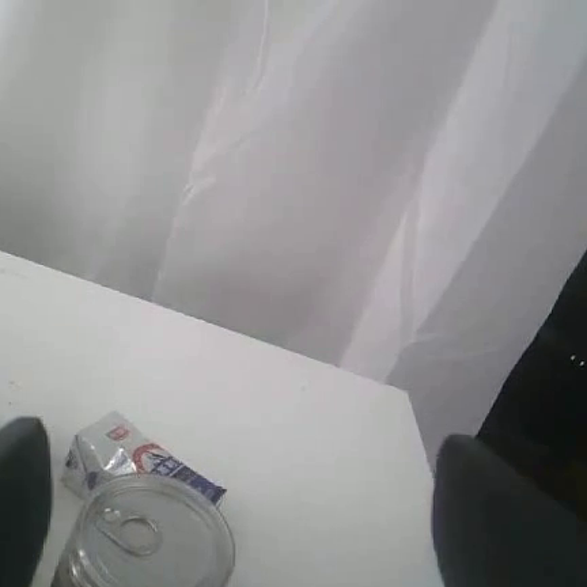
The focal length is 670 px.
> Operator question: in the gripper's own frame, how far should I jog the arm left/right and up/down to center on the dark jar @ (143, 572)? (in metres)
left 0.043 / down 0.139
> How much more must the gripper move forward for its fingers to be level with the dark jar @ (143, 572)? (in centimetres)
12.8
